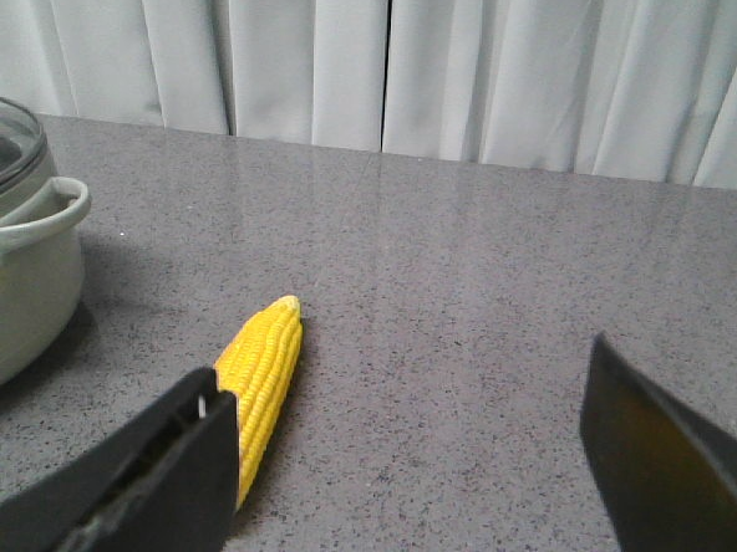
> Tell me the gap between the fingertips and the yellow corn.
10.6 inches
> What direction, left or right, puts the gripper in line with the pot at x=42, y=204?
Left
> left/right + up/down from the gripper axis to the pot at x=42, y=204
Left 8.6 inches and down 1.6 inches
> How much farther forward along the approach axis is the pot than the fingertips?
10.2 inches
